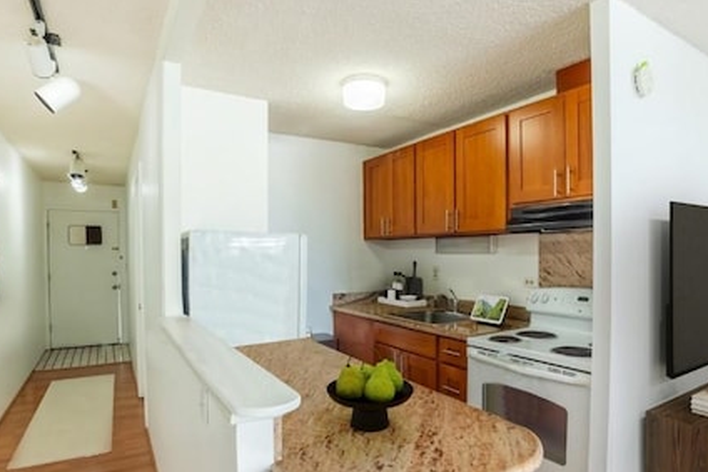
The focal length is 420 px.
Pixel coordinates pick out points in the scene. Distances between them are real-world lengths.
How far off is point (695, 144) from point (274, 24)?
6.77 feet

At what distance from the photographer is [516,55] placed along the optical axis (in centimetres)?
222

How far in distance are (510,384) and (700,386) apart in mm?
1054

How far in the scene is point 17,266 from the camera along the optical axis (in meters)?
4.01

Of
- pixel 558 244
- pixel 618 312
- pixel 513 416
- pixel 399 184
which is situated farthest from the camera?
pixel 399 184

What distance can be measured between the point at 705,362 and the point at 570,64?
5.36ft

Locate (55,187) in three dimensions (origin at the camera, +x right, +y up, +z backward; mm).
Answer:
(-4018, 620, -5685)

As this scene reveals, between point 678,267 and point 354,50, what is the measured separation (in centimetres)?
177

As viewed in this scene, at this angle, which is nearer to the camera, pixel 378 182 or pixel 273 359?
pixel 273 359

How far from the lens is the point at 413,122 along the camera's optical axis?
3.36m

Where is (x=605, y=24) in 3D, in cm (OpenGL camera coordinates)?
(98, 81, -170)

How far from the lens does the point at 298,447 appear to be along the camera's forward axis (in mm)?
908

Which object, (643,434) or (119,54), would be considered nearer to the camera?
(643,434)

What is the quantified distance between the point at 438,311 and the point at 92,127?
3130mm

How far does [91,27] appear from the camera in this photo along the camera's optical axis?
1960mm

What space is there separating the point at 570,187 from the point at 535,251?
0.71 meters

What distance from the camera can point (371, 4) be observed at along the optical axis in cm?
174

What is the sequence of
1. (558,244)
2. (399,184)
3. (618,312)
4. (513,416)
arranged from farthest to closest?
(399,184) → (558,244) → (513,416) → (618,312)

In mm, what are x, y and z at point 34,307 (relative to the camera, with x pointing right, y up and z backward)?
(-3687, -850, -4732)

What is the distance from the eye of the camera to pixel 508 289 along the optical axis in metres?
2.96

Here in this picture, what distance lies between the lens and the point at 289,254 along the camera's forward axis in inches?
90.4

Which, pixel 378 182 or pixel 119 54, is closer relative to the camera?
pixel 119 54

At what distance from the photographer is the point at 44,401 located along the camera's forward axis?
11.9 ft
